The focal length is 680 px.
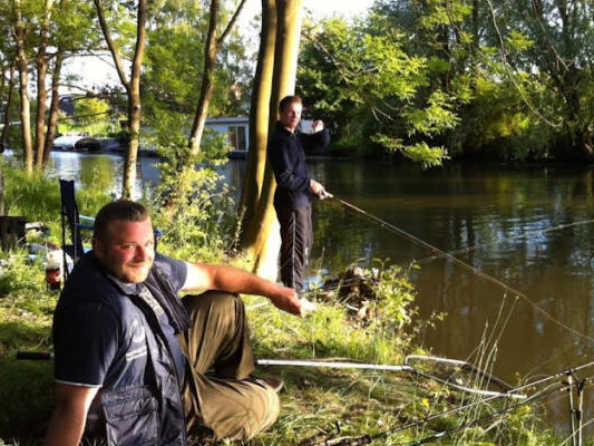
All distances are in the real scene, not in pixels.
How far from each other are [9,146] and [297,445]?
2479 centimetres

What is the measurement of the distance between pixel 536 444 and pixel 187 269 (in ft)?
6.60

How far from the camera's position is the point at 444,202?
729 inches

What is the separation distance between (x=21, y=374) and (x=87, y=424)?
1.22 meters

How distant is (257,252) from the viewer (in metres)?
7.33

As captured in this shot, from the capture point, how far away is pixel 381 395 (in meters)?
3.94

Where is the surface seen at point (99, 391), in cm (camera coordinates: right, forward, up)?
(-69, 239, -59)

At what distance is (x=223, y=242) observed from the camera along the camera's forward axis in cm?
841

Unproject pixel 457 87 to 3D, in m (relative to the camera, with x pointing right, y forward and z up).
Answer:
(2.33, 9.95, 1.96)

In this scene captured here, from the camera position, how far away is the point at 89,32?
14573 mm

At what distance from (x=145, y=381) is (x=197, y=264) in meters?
0.74

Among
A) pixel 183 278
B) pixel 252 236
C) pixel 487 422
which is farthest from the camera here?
pixel 252 236

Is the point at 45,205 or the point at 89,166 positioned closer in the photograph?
the point at 45,205

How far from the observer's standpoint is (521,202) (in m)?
17.5

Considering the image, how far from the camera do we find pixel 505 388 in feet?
15.9

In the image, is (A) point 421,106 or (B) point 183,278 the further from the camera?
(A) point 421,106

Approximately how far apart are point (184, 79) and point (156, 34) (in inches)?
49.2

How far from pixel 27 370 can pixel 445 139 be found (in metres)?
32.7

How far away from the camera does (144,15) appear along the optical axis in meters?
9.75

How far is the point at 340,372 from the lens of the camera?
418 centimetres

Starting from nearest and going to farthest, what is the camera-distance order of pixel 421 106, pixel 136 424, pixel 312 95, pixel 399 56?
pixel 136 424
pixel 399 56
pixel 421 106
pixel 312 95

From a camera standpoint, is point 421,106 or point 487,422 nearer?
point 487,422

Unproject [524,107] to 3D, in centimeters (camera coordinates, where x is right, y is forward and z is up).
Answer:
(1001, 3025, 508)
